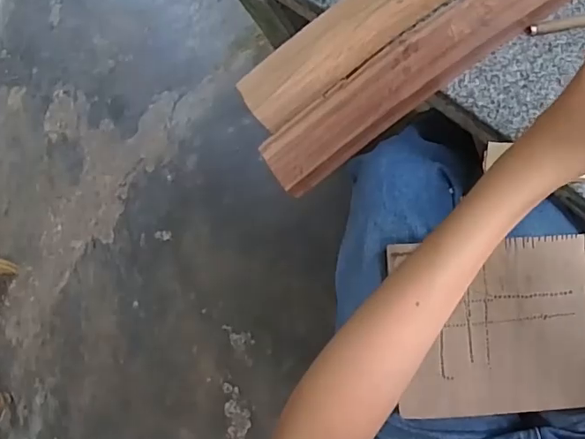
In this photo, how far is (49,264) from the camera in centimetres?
139.1

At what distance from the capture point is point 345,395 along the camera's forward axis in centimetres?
32.2

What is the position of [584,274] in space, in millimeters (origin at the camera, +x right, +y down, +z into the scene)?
(255, 48, 423)

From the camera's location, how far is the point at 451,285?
31.1 centimetres

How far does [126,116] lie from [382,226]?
1.05 metres

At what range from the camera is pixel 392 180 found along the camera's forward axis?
51.1cm

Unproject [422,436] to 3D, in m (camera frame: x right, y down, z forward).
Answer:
(0.114, 0.206, 0.474)

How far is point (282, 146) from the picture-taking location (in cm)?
49.6

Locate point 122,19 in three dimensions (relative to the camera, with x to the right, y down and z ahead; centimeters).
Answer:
(-53.6, -56.7, 146.0)

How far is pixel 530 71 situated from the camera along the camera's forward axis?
0.47 m

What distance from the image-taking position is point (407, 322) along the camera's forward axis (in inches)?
12.55

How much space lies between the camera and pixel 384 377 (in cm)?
32.4

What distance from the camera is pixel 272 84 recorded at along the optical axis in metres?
0.50
